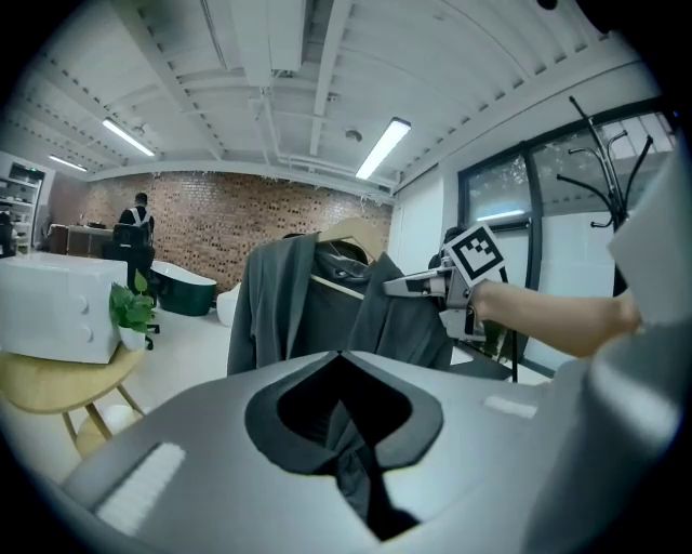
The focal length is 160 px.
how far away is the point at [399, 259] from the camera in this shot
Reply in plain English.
Measured from the camera, the point at [399, 259] is 261.9 centimetres away.
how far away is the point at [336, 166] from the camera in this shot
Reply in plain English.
Measured from the camera, the point at [336, 166] is 225.8 centimetres away.
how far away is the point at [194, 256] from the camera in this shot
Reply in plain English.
Measured from the camera, the point at [194, 256] is 227.9 centimetres away.
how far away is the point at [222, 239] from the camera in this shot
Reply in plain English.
Measured from the camera, the point at [222, 239] is 238.4 centimetres away.
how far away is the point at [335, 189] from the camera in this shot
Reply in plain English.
Measured from the camera, the point at [335, 189] is 276.6 centimetres away.
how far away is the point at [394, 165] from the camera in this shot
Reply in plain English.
Measured from the camera, the point at [394, 165] is 234.6 centimetres away.
